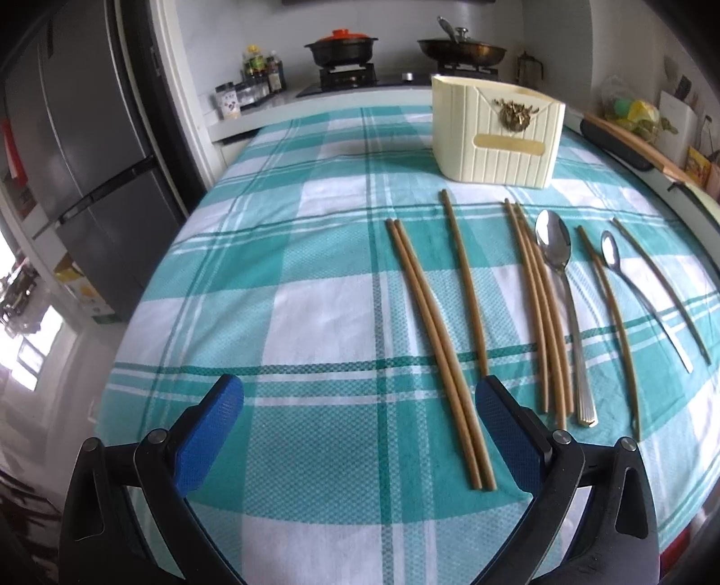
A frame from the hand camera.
From the camera, how far is the point at (x=339, y=519)? Reply in plain English.
Answer: The point at (x=339, y=519) sits about 4.3 inches away.
how far away is the point at (x=525, y=272) from the camera in this shot
Reply in plain English.
Answer: The point at (x=525, y=272) sits about 8.0 inches away.
Give me the range from the camera to the point at (x=348, y=375). Reply in plain English.
Answer: Somewhere near 6.6 inches.
As seen in the photo, which lies farther from the camera: the point at (x=565, y=155) or the point at (x=229, y=520)? Reply in plain English.
Answer: I'd go with the point at (x=565, y=155).
Estimate how far from the lens the point at (x=388, y=233) is. Reply in plain English.
Answer: Somewhere near 10.0 inches.
What's the distance to the point at (x=431, y=414) from the camera position? Reply in plain English.
Answer: About 5.7 inches from the camera.
